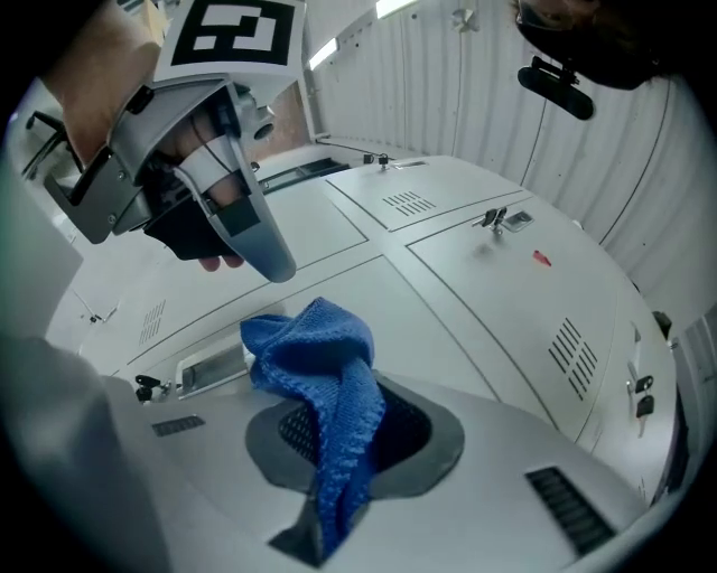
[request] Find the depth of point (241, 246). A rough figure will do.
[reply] Approximately 4 in
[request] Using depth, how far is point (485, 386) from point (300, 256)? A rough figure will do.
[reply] Approximately 9 in
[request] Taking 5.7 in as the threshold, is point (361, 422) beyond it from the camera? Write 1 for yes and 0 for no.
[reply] 0
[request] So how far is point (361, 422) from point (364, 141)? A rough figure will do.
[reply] Approximately 135 in
